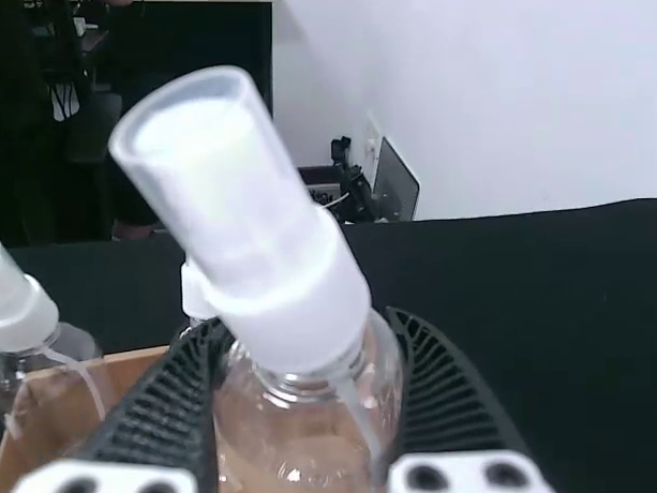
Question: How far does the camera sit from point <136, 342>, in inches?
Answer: approx. 11.8 in

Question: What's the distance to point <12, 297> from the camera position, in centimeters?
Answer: approx. 17.3 cm

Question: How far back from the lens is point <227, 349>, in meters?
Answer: approx. 0.112 m

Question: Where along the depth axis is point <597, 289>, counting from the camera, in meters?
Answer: approx. 0.368 m

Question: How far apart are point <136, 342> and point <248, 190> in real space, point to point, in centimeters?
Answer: approx. 25.8 cm

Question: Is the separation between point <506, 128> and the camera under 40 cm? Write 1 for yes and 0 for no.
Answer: 0

